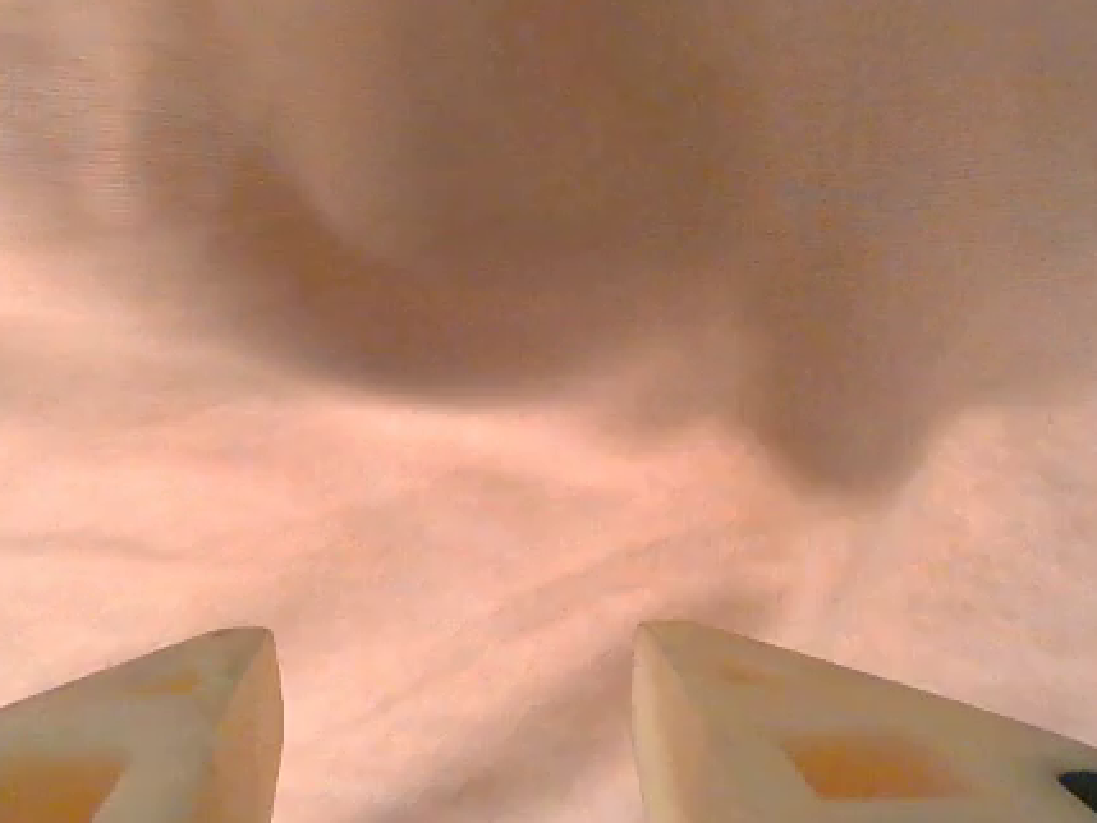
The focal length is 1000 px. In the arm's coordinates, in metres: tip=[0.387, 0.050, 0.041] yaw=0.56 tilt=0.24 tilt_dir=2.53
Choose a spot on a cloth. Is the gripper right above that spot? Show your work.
Cloth: pixel (446, 182)
Going straight down, the gripper lands at: (477, 521)
Error right in the picture: about -0.003 m
Error up in the picture: about 0.042 m
Picture right, in the arm's axes = (cos(yaw), sin(yaw)) = (cos(0.56), sin(0.56)) = (0.847, 0.531)
Picture up, in the arm's axes = (-sin(yaw), cos(yaw)) = (-0.531, 0.847)
Move = error right * picture right + error up * picture up = -0.003 * (0.847, 0.531) + 0.042 * (-0.531, 0.847) = (-0.025, 0.034) m
Goal = tip + move = (0.387, 0.050) + (-0.025, 0.034) = (0.362, 0.084) m
Length of the move = sqrt((-0.025)^2 + 0.034^2) = 0.042 m
Lined up (within 0.02 m)? 0.042 >= 0.02, so no
